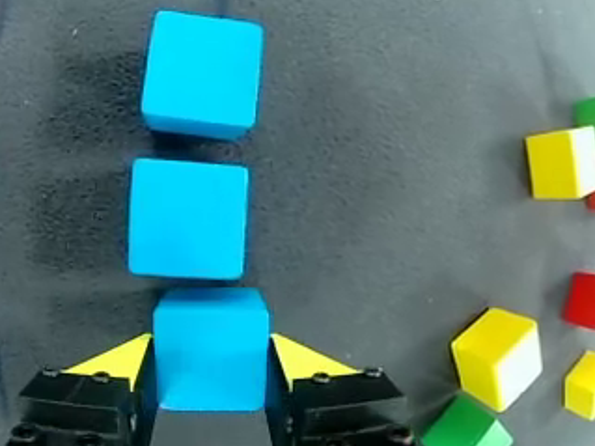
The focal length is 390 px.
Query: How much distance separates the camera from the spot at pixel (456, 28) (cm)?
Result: About 16 cm.
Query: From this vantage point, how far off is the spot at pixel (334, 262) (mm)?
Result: I'd estimate 143 mm.
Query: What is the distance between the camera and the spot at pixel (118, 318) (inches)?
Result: I'd estimate 5 in.
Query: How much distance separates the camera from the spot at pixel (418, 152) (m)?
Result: Close to 0.15 m.
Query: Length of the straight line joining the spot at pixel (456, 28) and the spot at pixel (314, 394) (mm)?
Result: Estimated: 162 mm.
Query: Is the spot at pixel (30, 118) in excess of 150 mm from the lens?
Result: no
